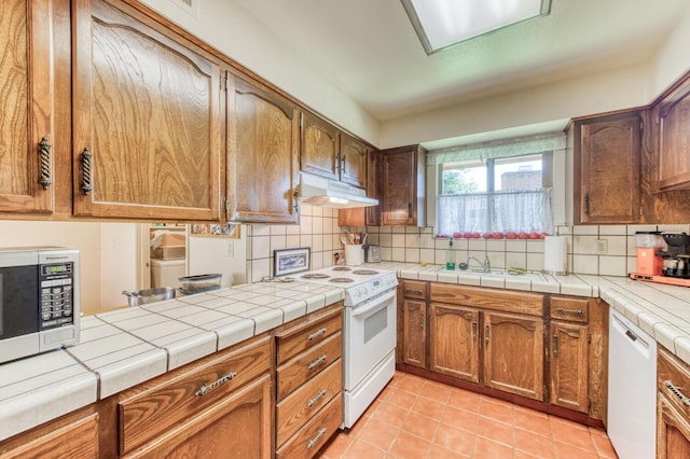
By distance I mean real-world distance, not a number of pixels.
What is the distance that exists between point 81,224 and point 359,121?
2043mm

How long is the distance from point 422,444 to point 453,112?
2.40 metres

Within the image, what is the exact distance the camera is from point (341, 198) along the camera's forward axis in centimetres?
188

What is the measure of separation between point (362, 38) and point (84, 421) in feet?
6.35

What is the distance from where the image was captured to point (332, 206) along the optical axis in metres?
2.33

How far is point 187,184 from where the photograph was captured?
47.5 inches

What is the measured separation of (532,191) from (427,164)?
3.06 ft

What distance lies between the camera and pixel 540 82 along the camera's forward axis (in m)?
2.01

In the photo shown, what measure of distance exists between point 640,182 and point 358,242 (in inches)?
82.3

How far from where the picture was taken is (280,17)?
1.44 metres

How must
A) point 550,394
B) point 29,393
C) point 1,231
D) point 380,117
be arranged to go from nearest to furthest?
1. point 29,393
2. point 1,231
3. point 550,394
4. point 380,117

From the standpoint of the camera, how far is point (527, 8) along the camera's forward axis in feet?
4.36

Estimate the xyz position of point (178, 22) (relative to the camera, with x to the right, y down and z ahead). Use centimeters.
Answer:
(-68, -85, 114)

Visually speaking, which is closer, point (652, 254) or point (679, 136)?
point (679, 136)

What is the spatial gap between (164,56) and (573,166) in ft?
8.31

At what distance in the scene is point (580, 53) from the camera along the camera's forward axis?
5.49 feet

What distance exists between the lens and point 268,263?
1938 millimetres

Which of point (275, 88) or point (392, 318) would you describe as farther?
point (392, 318)

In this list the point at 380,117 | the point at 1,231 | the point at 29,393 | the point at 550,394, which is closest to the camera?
the point at 29,393

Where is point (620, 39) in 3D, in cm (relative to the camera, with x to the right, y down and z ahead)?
(153, -105, 155)

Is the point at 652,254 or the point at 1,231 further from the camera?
the point at 652,254

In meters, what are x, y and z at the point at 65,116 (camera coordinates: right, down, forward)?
(-0.86, -0.35, 0.86)

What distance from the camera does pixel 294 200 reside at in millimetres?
1748
